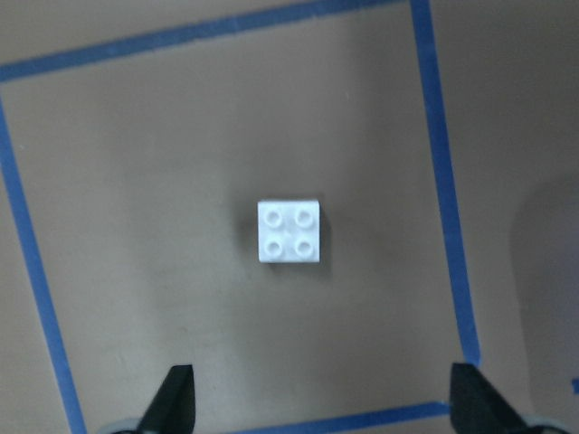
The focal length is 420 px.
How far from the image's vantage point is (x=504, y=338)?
24.1 centimetres

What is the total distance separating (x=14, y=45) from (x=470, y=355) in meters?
0.312

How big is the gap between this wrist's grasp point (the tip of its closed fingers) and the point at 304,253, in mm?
71

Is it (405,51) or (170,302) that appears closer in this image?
(405,51)

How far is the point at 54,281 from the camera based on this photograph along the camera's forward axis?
247mm

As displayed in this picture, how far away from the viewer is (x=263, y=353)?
248 millimetres

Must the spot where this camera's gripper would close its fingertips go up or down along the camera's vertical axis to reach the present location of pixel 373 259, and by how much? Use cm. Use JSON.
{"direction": "up", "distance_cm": 3.5}

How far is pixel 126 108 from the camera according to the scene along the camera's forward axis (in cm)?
23.3

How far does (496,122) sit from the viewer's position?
22.7 centimetres

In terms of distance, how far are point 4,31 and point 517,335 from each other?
1.101 ft

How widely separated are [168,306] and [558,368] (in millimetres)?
230

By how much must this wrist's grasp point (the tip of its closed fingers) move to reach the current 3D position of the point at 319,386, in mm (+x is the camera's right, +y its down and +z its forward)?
(4, 42, 89)

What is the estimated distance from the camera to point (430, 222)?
23.5 cm

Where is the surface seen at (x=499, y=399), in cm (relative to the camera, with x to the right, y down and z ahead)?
(5.9, 5.1, 11.9)

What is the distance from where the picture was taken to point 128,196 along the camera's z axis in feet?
0.786

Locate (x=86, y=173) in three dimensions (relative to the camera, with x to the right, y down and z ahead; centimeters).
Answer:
(-11.7, -2.6, 23.9)

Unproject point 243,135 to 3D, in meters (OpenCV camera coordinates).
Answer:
(-0.027, -0.047, 0.233)

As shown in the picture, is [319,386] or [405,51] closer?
[405,51]

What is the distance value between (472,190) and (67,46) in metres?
0.237

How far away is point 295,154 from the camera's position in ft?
0.766

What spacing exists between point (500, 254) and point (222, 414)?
0.188m

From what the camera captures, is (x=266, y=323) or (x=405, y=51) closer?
(x=405, y=51)

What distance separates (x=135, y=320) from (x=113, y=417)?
6.4 cm

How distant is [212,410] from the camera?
253 mm

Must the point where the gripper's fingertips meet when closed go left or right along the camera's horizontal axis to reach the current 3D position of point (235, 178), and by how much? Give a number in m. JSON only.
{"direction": "left", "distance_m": 0.044}
